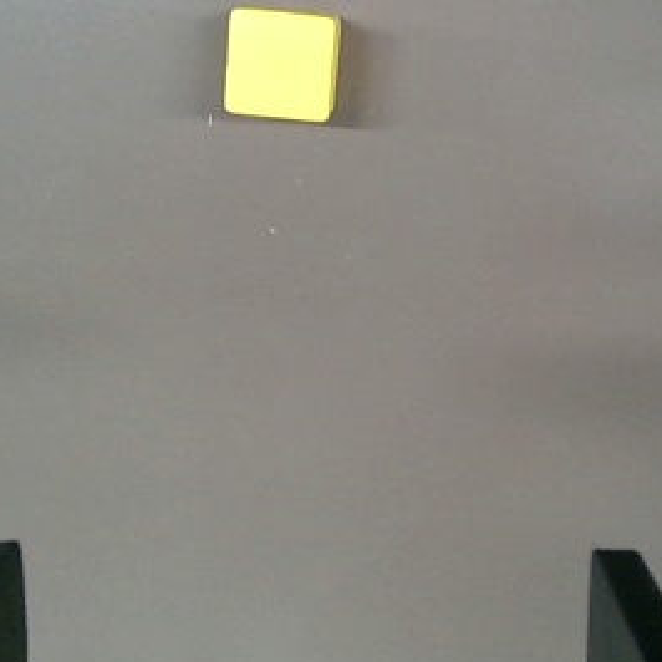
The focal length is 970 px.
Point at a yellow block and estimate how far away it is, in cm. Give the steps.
Pixel: (282, 70)
Endpoints: (228, 60), (337, 70)
Span in the image = √((337 − 228)² + (70 − 60)²) = 109 px
Physical span ≈ 5.1 cm
Depth = focal length × physical span ÷ span in the image = 970 × 5.1 ÷ 109 = 45.4 cm
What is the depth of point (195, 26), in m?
0.497
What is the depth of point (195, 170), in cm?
51.4
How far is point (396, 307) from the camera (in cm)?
52.9
